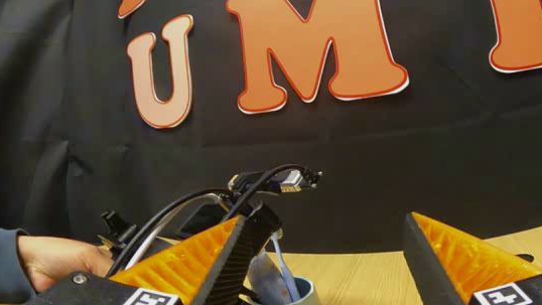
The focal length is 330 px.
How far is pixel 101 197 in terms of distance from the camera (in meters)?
0.937

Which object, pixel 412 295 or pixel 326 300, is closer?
pixel 412 295

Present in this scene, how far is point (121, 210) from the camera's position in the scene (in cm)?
94.8

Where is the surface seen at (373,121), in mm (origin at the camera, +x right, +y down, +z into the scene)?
(177, -58, 536)

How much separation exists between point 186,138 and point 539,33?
2.555 ft

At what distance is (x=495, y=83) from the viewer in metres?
0.415

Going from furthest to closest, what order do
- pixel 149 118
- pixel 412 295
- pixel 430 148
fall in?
pixel 149 118 > pixel 430 148 > pixel 412 295

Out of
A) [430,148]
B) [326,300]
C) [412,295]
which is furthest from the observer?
[430,148]

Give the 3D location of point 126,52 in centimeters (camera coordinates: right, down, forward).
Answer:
(-45.0, -31.1, 86.4)

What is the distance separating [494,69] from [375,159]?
27.1 cm

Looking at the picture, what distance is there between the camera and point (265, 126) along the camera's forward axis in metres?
0.650

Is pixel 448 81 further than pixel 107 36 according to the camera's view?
No

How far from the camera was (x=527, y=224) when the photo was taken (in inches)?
17.26

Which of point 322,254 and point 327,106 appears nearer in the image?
point 327,106

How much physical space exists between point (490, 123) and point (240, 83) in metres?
0.494

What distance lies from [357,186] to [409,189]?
97mm

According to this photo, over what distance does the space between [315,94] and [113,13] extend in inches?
31.10

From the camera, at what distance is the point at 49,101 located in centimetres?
91.4

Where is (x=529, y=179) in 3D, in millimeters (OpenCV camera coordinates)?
(427, 84, 420)

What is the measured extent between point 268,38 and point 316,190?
355 mm

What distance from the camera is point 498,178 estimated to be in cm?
44.9

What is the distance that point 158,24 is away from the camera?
0.786m

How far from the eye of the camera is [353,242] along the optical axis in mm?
611
